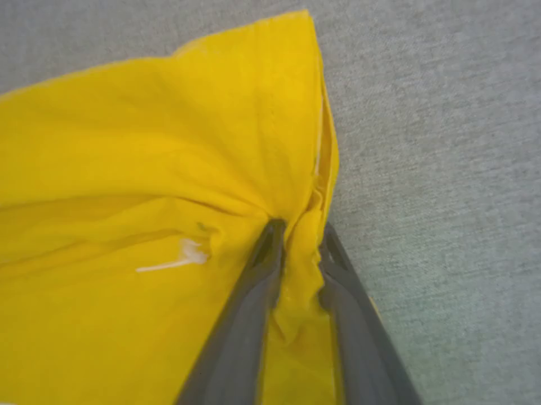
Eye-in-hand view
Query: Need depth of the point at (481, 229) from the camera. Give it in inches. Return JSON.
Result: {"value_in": 3.4}
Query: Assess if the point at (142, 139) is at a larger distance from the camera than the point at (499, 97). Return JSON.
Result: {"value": true}
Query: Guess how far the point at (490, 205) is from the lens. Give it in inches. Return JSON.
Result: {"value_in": 3.3}
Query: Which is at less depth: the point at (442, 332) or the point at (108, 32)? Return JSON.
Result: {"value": "point at (442, 332)"}
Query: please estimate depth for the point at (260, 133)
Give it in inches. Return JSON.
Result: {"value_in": 3.5}
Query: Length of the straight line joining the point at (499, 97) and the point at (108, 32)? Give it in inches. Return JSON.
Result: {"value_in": 5.7}
